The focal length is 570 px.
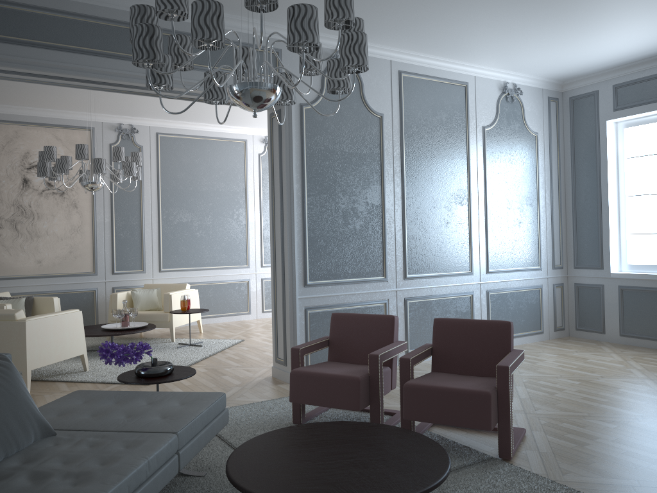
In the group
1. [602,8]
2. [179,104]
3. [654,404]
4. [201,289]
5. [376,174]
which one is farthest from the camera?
[201,289]

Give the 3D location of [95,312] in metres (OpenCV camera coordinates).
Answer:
(-2.88, 0.95, 7.05)

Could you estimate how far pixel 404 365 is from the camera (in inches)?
119

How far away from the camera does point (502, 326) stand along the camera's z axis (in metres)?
3.16

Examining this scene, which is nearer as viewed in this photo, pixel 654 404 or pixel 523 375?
pixel 654 404

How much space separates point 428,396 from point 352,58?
1.66 m

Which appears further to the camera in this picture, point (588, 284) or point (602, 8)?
point (588, 284)

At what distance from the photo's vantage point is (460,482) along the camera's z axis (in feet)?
8.28

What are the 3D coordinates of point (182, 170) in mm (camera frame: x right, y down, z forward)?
(-1969, -892, 7674)

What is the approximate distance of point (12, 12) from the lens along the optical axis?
3.44 m

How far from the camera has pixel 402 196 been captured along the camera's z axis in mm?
4997

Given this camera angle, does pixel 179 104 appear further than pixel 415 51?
Yes

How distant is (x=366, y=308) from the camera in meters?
4.77

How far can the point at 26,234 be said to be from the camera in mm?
6680

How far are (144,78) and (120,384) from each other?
237 centimetres

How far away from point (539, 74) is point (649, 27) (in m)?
1.33

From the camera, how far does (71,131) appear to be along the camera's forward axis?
6.96 meters

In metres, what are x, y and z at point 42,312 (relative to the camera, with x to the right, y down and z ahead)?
(-3.14, 0.83, 6.24)

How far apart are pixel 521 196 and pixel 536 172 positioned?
348 millimetres

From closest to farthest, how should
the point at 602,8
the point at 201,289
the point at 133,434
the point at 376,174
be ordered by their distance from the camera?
the point at 133,434, the point at 602,8, the point at 376,174, the point at 201,289

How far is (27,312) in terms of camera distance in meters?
6.15

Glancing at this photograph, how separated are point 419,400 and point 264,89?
1679mm

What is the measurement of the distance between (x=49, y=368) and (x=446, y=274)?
371 centimetres
